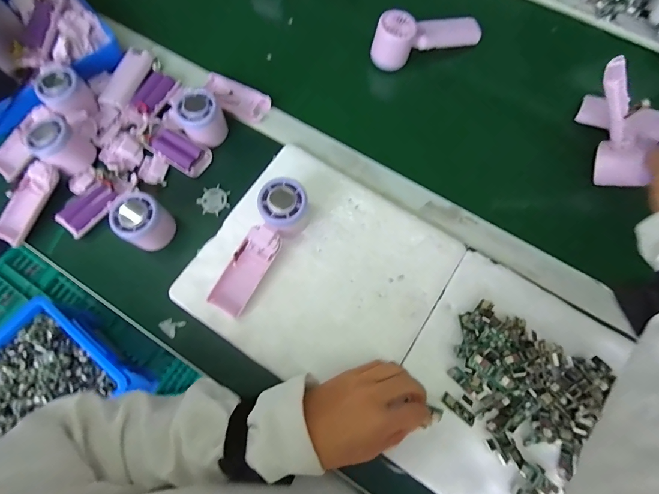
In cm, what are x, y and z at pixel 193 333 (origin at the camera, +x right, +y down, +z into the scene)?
(-16.0, 10.1, 41.4)

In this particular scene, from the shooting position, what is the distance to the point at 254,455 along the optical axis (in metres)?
0.306

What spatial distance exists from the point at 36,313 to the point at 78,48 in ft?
1.514

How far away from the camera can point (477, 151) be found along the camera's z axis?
1.862ft

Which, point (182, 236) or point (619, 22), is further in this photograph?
point (619, 22)

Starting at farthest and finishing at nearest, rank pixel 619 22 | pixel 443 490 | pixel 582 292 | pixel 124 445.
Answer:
pixel 619 22, pixel 582 292, pixel 443 490, pixel 124 445

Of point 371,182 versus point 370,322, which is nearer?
point 370,322

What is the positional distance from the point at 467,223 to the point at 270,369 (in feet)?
0.986

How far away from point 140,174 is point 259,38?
1.943 ft

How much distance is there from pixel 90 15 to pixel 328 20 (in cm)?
36.2

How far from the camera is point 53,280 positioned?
775mm

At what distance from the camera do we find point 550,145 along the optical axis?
531 millimetres

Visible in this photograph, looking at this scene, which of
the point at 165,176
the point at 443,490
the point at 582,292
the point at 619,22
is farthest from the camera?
the point at 619,22

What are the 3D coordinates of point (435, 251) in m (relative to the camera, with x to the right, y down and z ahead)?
(0.129, 0.005, 0.428)

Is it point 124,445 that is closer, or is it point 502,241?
point 124,445

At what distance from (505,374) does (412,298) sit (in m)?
0.121

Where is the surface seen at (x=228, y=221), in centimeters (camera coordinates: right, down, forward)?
(-12.7, -3.2, 44.3)

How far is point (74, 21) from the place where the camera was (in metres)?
0.495

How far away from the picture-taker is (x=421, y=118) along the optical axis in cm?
55.9

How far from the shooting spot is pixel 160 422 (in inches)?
12.95

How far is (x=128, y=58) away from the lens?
0.509m

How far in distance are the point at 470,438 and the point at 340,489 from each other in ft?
0.608

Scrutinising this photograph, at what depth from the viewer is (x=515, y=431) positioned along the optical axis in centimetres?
36.3
